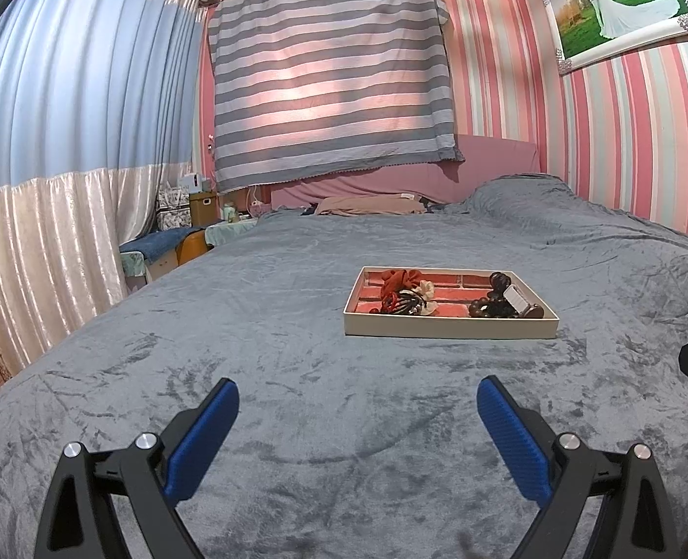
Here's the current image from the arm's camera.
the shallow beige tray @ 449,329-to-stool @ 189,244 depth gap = 147.8 centimetres
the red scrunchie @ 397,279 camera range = 53.2 centimetres
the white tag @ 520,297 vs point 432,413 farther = the white tag @ 520,297
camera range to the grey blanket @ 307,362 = 37.1 centimetres
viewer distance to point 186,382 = 32.7 centimetres
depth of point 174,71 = 161.6 centimetres
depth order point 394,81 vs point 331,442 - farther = point 394,81
